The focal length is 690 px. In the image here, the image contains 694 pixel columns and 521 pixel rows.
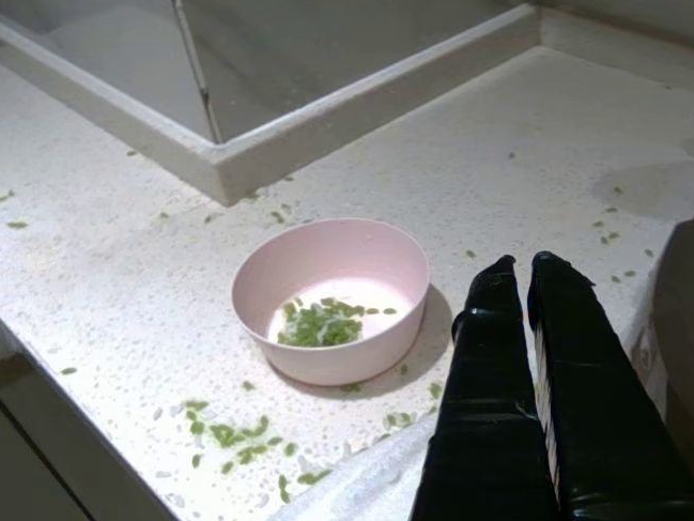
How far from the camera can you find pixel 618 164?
1.798ft

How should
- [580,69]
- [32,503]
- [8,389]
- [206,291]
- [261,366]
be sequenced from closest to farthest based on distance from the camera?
[261,366] < [206,291] < [8,389] < [32,503] < [580,69]

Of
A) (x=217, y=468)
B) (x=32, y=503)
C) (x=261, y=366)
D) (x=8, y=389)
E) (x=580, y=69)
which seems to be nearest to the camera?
(x=217, y=468)

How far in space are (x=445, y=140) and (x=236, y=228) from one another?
19.8 centimetres

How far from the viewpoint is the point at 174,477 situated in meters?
0.379

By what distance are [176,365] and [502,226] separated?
243 mm

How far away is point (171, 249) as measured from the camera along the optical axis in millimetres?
540

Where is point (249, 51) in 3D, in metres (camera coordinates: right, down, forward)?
(-0.069, -0.154, 0.552)

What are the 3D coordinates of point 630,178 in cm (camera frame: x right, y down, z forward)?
(22.8, -6.7, 53.2)

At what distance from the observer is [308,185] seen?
58.4 centimetres

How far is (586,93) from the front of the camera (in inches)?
25.58

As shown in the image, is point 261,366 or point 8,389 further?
point 8,389

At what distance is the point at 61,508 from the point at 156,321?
25.9 centimetres

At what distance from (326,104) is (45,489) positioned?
39.5 cm

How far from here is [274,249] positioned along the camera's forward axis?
45.7cm

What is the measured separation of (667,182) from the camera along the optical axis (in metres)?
0.518

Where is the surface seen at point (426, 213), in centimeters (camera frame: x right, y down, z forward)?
(6.2, -3.5, 53.2)

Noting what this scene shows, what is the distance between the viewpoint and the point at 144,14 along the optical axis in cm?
54.6

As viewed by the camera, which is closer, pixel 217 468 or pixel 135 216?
pixel 217 468

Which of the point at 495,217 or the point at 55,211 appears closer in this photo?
the point at 495,217

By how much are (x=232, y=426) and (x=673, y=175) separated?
38.4 centimetres

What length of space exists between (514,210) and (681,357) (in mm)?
372

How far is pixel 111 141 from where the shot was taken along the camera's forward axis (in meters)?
0.678
